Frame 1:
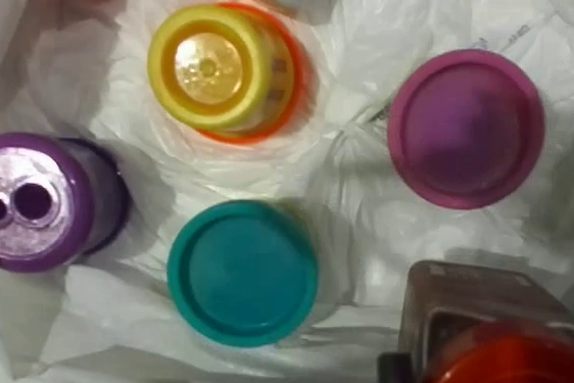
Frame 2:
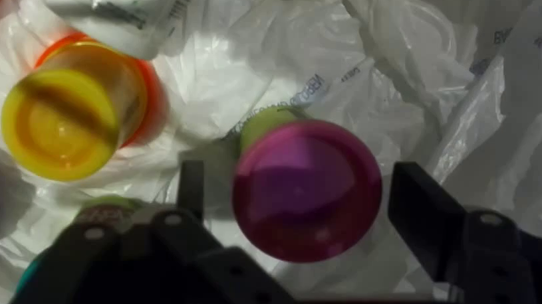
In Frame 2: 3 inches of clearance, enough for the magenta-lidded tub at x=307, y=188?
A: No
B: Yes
B
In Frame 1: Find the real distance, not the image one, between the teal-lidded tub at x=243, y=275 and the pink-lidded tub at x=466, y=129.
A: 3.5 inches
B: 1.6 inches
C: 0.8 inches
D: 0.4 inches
A
